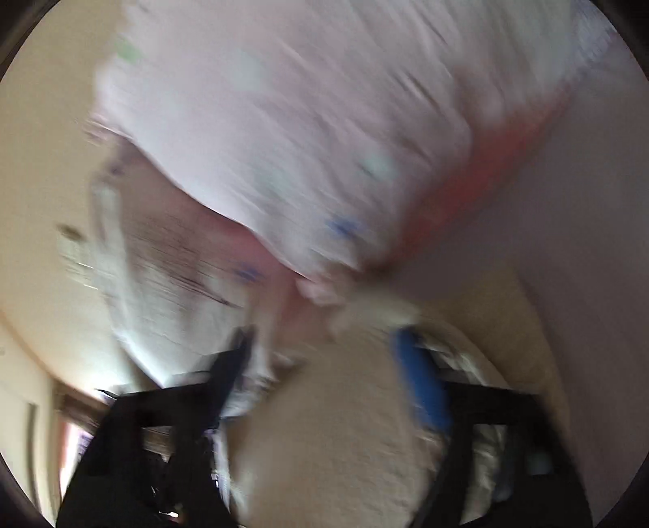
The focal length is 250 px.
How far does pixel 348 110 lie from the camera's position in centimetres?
9.4

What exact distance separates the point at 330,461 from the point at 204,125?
0.852 feet

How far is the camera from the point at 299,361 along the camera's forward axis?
0.844ft

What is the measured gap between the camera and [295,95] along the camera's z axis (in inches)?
3.53

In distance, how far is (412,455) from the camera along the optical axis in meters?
0.110

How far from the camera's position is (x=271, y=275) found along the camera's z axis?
0.776 ft

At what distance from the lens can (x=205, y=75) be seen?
0.084 meters

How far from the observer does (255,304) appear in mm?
238

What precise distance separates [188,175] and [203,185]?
0.60 inches

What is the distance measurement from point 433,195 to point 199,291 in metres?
0.225

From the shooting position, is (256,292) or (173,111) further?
(256,292)

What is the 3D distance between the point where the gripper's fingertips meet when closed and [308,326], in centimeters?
11.6

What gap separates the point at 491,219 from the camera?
135 millimetres

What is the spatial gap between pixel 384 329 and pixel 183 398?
14.2 centimetres

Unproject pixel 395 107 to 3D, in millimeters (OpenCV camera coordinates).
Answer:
(32, -72, 92)

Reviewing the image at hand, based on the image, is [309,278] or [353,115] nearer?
[353,115]

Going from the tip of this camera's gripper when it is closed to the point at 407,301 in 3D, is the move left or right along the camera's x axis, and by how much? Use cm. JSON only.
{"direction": "right", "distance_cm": 6.0}

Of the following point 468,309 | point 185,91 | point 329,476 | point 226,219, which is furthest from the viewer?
point 226,219

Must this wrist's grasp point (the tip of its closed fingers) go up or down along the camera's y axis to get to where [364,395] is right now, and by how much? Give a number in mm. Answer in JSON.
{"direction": "down", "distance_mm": 58}

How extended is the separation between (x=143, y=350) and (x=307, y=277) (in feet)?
0.930

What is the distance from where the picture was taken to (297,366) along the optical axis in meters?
0.267

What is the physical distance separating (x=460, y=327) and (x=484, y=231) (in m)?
0.064

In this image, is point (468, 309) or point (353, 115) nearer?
point (353, 115)

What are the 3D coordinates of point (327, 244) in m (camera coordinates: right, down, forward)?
(0.002, -0.016, 0.165)

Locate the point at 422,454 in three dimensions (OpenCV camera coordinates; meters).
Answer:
(0.056, 0.107, 0.105)

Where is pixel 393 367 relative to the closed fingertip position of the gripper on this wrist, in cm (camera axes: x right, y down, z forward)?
(4.5, 3.0, 2.5)

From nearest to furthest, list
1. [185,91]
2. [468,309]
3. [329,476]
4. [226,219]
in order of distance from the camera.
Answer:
[185,91]
[468,309]
[329,476]
[226,219]
